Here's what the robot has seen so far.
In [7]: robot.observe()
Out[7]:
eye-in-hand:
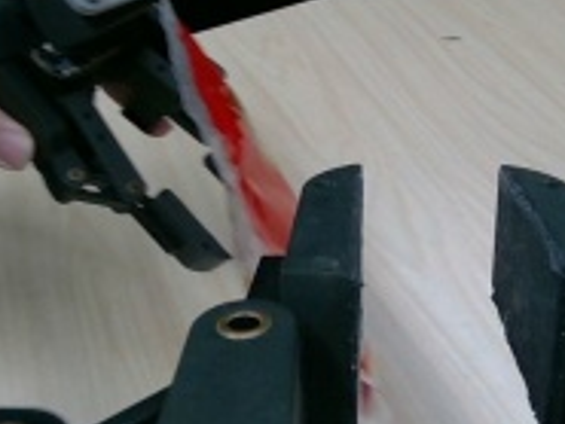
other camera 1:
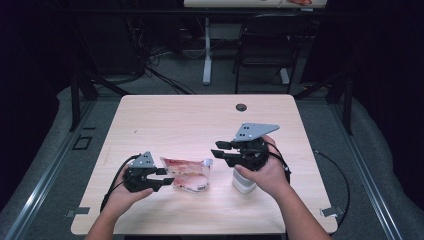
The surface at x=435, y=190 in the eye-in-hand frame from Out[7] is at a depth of 0.42 meters.
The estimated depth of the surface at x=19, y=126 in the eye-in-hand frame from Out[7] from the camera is 0.27 meters.
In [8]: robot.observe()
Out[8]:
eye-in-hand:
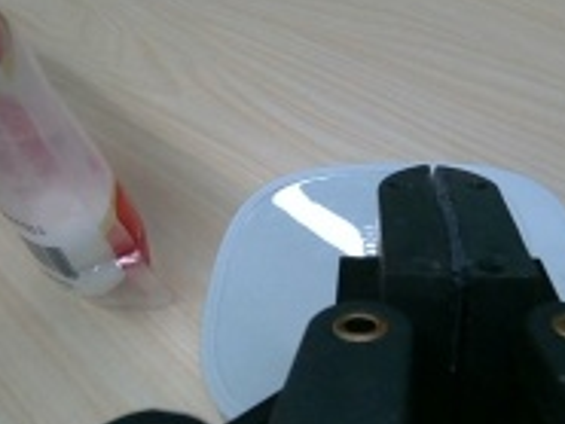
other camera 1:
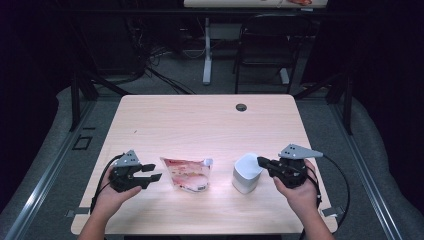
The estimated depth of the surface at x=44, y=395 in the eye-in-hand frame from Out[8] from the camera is 0.29 meters.
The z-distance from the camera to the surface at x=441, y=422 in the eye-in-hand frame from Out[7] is 0.32 meters.
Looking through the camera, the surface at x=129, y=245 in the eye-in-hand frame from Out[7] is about 0.41 meters away.
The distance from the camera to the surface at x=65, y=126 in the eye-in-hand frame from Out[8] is 0.25 meters.
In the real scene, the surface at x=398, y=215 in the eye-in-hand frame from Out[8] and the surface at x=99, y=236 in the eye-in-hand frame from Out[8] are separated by 0.19 meters, point to point.
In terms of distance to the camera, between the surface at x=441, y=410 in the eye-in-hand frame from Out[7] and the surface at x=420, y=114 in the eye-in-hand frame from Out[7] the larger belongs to the surface at x=420, y=114 in the eye-in-hand frame from Out[7].
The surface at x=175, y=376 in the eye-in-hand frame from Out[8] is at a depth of 0.28 meters.
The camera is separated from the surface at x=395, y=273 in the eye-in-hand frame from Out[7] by 0.38 meters.
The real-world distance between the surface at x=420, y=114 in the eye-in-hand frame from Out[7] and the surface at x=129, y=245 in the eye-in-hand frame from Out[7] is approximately 0.21 meters.
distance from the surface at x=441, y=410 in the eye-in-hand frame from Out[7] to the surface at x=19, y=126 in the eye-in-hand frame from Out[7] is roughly 0.23 meters
